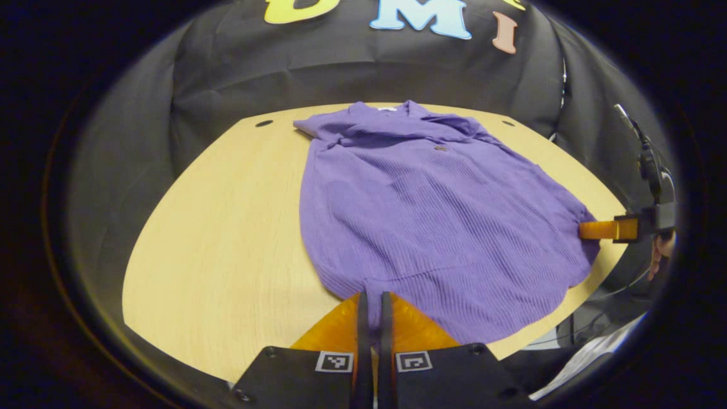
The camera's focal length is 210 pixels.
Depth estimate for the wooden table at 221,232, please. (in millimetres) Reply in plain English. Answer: 204 millimetres, roughly.
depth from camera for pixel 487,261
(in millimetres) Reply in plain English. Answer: It's roughly 161 millimetres from the lens.
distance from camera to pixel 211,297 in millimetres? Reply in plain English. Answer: Somewhere near 137 millimetres.
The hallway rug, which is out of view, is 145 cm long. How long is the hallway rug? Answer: The hallway rug is 145 cm long.
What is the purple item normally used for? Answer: It looks like a garment, which is normally worn on the body.
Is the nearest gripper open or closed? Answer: The nearest gripper is closed, or nearly so, on the fabric.
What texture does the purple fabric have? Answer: Ribbed, with fine parallel lines
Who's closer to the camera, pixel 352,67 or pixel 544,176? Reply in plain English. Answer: Pixel 544,176 is nearer.
